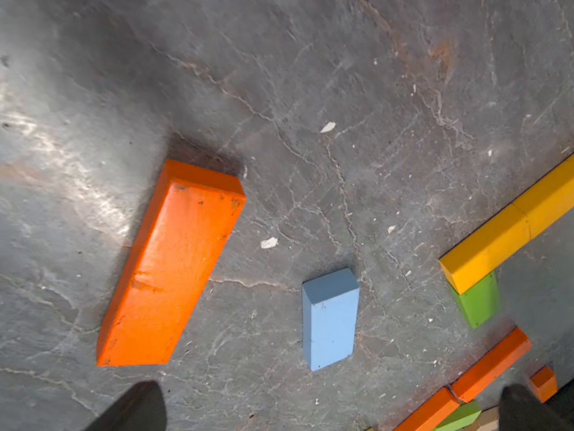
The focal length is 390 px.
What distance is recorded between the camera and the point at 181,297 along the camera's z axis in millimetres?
165

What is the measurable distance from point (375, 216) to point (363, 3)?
0.101m

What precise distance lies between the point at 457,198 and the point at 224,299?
0.141m

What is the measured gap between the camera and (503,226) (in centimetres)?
23.4

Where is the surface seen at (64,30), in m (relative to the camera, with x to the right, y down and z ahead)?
(-0.061, -0.049, 0.111)

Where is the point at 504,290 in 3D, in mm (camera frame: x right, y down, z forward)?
(185, 59, 313)

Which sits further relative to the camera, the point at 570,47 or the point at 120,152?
the point at 570,47

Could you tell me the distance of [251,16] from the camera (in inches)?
4.87

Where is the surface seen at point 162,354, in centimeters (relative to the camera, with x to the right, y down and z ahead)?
(-5.3, 5.6, 18.1)

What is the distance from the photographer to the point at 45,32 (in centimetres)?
11.0

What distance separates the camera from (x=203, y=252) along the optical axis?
155 millimetres

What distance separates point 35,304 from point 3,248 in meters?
0.028

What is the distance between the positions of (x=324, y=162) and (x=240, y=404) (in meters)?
0.167

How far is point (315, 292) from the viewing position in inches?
8.08

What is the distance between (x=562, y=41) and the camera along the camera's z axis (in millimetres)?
174

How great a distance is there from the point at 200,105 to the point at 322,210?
76mm

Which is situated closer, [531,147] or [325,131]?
[325,131]

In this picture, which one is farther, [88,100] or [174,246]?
[174,246]

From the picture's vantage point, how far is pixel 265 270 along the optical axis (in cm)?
19.5

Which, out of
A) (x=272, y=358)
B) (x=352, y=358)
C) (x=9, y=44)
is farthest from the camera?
(x=352, y=358)

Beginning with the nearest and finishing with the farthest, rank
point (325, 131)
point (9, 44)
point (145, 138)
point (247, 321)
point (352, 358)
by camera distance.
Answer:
point (9, 44), point (145, 138), point (325, 131), point (247, 321), point (352, 358)

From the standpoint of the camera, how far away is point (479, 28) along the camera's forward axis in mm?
154

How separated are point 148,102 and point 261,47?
4.1 cm
